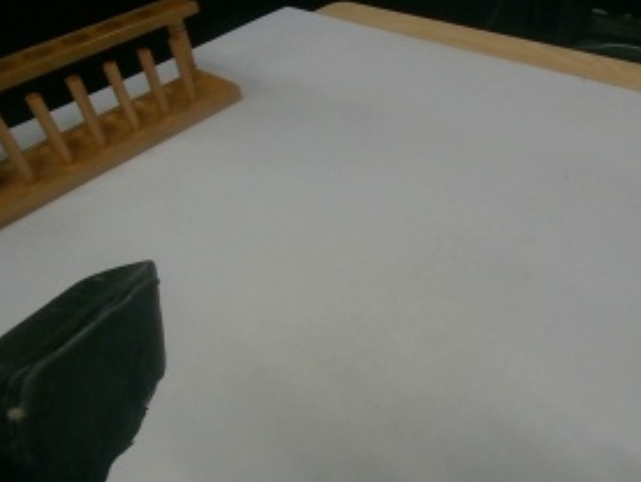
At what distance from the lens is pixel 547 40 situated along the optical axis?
1.57m

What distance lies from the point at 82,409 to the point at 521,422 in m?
0.21

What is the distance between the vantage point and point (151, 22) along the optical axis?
1.406 feet

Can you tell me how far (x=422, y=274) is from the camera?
29.6 cm

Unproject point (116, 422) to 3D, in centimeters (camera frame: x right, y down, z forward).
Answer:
(-2.9, 2.6, 7.4)

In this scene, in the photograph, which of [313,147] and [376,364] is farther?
[313,147]

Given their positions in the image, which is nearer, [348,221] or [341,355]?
[341,355]

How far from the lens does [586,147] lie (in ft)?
1.19

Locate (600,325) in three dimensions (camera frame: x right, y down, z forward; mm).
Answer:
(147, 44, 252)

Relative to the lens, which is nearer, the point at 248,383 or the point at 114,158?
the point at 248,383

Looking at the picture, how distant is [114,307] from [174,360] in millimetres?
216

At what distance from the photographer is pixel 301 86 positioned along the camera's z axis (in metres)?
0.49

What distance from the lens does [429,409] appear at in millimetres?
233

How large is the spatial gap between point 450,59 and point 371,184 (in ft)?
0.70

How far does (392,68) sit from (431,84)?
54mm

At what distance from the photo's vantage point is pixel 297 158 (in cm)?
40.3

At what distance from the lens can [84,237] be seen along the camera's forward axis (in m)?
0.37
